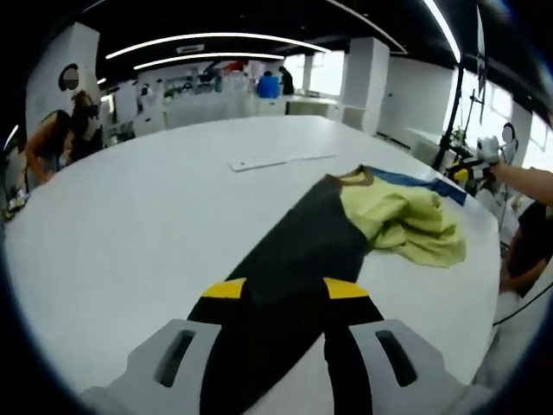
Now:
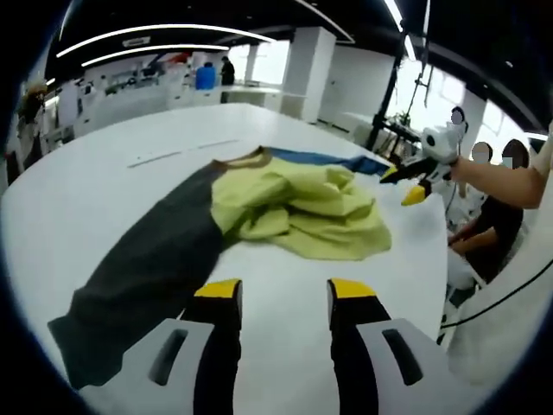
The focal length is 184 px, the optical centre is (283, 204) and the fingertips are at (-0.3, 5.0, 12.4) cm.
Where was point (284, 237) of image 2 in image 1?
[403, 247]
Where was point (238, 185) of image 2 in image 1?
[363, 202]
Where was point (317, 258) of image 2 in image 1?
[424, 265]
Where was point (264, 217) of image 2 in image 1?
[390, 230]
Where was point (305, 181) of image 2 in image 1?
[419, 204]
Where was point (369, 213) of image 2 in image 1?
[455, 231]
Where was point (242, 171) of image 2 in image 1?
[356, 188]
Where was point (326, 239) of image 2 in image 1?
[428, 250]
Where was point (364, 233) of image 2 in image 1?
[452, 246]
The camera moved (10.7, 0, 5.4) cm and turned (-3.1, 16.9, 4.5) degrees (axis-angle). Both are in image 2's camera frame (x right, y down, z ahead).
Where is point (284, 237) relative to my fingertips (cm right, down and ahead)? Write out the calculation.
Match in image 1: (403, 247)
Lens distortion: too large to triangulate
Depth ≈ 21.5 cm
Right of the camera = (x - centre x) · depth / focal length = (284 - 283) · 21.5 / 184 = 0.1 cm
Down from the camera = (y - centre y) · depth / focal length = (237 - 204) · 21.5 / 184 = 3.9 cm
From the fingertips = (right, down, depth) - fingertips = (0.1, 3.9, 21.5) - (-0.3, 5.0, 12.4) = (0.4, -1.1, 9.1) cm
Between the fingers? no
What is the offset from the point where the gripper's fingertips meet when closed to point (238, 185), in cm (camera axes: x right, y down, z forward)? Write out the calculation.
Match in image 1: (363, 202)
Lens distortion: too large to triangulate
Depth ≈ 25.4 cm
Right of the camera ≈ -6.4 cm
Down from the camera ≈ -2.8 cm
From the fingertips = (right, down, depth) - fingertips = (-6.4, -2.8, 25.4) - (-0.3, 5.0, 12.4) = (-6.1, -7.8, 13.0) cm
Between the fingers? no
